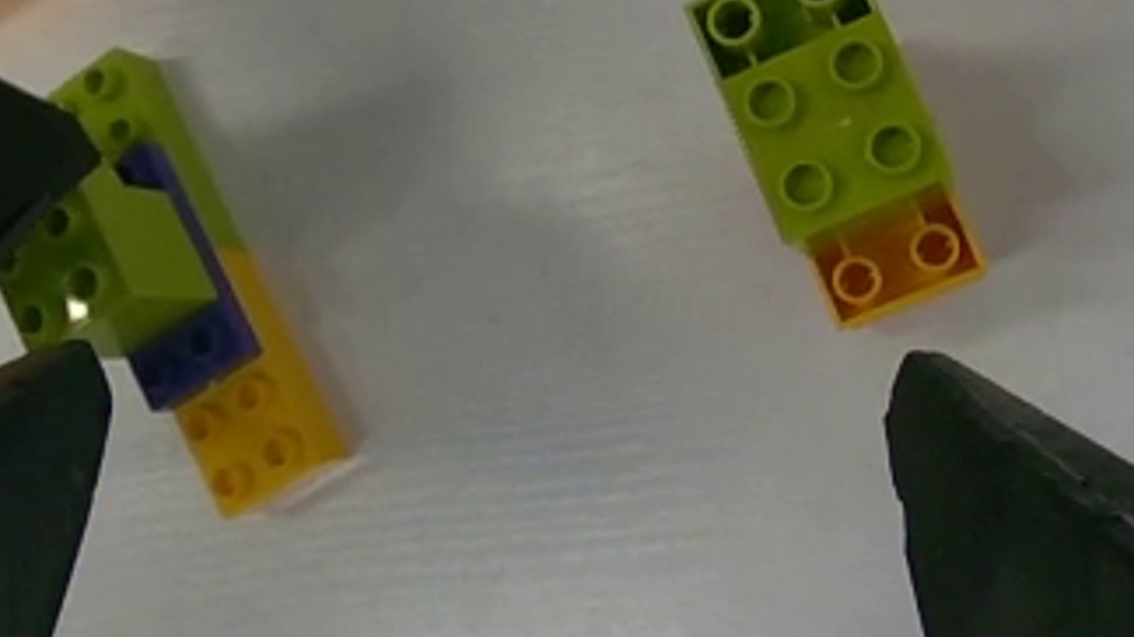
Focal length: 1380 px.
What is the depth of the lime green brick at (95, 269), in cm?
32.6
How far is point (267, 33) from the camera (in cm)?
37.7
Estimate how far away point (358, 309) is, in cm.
36.3
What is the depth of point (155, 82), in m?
0.377
